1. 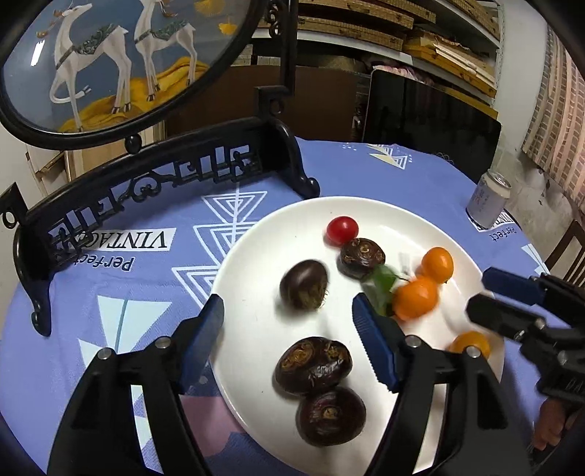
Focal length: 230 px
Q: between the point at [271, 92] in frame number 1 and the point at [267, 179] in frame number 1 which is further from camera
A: the point at [267, 179] in frame number 1
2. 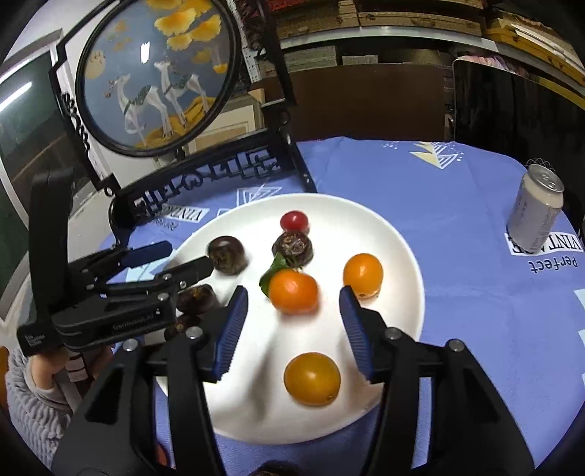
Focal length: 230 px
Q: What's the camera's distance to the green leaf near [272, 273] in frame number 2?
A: 7.3 in
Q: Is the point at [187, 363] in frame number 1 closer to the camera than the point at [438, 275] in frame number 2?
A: yep
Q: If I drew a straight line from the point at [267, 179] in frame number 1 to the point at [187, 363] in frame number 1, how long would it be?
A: 11.2 in
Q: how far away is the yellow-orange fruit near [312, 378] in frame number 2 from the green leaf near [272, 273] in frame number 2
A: 3.7 in
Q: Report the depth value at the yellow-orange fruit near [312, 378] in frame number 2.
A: 4.5 in
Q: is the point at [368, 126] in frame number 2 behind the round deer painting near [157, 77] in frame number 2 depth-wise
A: yep
